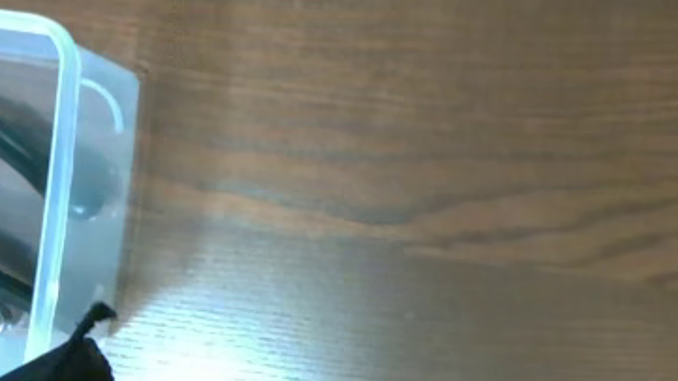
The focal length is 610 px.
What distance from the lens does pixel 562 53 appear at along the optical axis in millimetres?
339

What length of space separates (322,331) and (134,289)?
0.113 meters

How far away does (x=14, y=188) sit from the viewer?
0.374 metres

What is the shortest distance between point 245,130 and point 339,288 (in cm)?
10.7

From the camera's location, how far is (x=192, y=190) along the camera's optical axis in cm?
36.7

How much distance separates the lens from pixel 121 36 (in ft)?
1.203

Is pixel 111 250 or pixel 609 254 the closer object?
pixel 609 254

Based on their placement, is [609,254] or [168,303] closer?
[609,254]

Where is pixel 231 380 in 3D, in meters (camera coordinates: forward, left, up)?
(0.370, 0.062, -0.111)

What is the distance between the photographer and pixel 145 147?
1.209ft

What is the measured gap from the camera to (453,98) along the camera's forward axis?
13.68 inches

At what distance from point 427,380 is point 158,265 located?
0.171 metres

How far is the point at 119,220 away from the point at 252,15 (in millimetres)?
143

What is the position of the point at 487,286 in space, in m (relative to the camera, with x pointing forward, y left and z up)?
(0.351, -0.087, -0.056)

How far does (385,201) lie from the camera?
0.355 m

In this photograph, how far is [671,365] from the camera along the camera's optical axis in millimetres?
341

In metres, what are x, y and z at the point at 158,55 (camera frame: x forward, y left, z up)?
(0.365, 0.104, 0.079)

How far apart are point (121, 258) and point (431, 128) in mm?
198

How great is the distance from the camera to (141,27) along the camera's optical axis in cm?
36.5

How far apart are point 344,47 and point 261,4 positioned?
0.179ft
